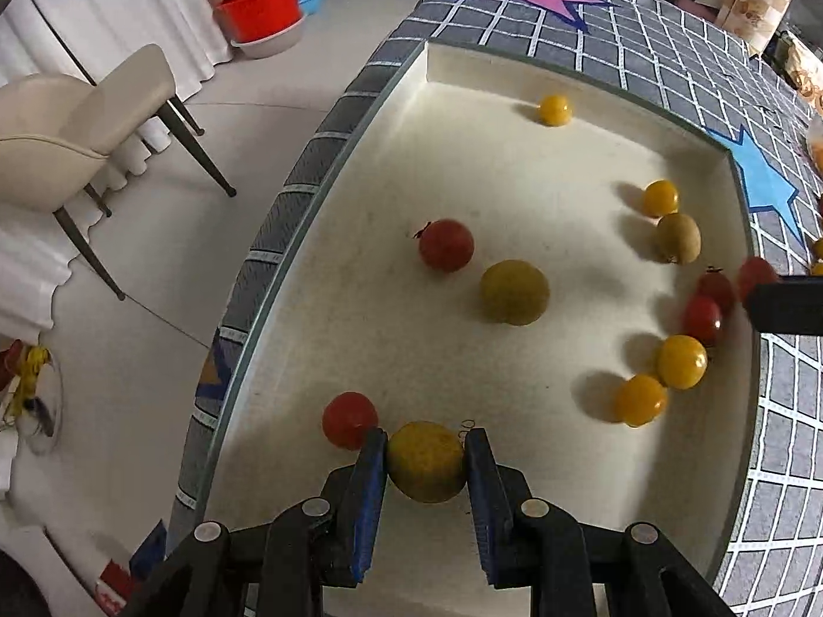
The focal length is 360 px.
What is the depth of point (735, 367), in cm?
12.5
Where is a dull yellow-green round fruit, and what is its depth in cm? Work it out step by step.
Position in the image: (514, 292)
Edges: (479, 292), (550, 292)
Apparent size = 550 - 479 = 71 px
Actual size ≈ 2.7 cm
Distance from the camera = focal length × actual size / apparent size = 360 × 2.7 / 71 = 13.7 cm
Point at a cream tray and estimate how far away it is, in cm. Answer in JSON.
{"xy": [540, 69], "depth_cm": 15.6}
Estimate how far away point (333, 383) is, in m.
0.142
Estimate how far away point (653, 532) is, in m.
0.062
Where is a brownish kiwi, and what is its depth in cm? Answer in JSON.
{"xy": [678, 238], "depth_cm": 13.6}
